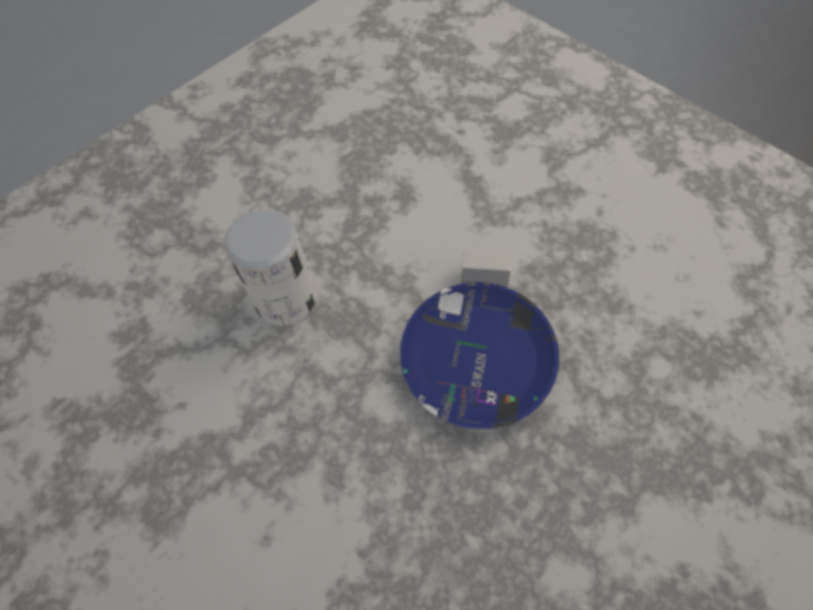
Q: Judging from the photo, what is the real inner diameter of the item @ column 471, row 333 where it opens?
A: 15.1 cm
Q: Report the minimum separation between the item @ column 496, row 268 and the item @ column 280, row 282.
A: 15.6 cm
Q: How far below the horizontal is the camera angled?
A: 61 deg
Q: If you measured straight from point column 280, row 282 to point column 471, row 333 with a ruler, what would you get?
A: 20.1 cm
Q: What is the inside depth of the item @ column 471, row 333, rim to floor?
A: 1.4 cm
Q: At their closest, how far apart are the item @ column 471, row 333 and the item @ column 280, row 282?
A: 10.4 cm
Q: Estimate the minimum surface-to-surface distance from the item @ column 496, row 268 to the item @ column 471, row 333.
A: 0.5 cm
